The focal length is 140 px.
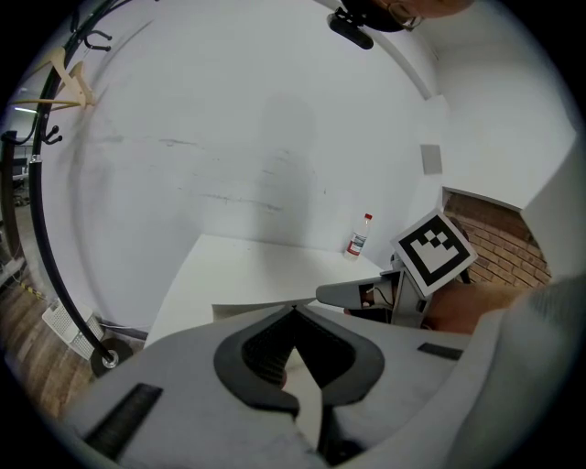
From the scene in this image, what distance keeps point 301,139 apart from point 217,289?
545mm

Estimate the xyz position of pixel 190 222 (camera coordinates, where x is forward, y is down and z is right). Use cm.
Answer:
(41.8, -4.0, -36.4)

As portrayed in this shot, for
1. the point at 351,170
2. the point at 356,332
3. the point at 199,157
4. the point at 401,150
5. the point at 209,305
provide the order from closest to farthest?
the point at 356,332 → the point at 209,305 → the point at 199,157 → the point at 351,170 → the point at 401,150

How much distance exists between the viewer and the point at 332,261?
1.860 ft

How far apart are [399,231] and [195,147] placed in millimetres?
1246

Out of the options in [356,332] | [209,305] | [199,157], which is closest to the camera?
[356,332]

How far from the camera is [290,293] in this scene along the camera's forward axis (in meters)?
0.317

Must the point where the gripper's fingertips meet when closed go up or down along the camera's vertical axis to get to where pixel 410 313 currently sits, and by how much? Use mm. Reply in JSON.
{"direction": "down", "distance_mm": 19}

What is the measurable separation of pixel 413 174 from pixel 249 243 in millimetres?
1136

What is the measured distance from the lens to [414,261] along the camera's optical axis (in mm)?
101

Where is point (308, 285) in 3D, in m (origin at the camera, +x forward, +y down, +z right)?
(0.369, 0.144, 0.037)

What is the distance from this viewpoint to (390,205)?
2.457ft

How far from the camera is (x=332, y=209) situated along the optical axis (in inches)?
23.83

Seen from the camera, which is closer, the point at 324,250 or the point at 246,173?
the point at 246,173

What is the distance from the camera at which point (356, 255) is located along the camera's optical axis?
60.4 centimetres

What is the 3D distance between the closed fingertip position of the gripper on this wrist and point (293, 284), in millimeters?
256

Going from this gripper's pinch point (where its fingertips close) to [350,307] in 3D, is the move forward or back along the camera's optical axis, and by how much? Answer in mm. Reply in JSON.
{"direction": "forward", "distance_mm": 38}

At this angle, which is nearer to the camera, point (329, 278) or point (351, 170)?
point (329, 278)

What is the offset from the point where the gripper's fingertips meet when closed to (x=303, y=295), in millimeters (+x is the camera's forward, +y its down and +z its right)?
(214, 100, 14)

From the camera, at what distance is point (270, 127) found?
0.410 metres

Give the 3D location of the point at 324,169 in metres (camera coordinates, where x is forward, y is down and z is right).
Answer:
(0.530, -0.265, 0.123)

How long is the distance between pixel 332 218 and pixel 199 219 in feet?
1.792

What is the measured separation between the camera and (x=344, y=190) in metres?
0.597

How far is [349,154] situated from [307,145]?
0.687 feet

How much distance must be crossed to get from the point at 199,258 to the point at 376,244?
3.013 ft

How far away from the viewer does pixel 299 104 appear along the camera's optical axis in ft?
1.336

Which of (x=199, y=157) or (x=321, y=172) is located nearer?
(x=199, y=157)
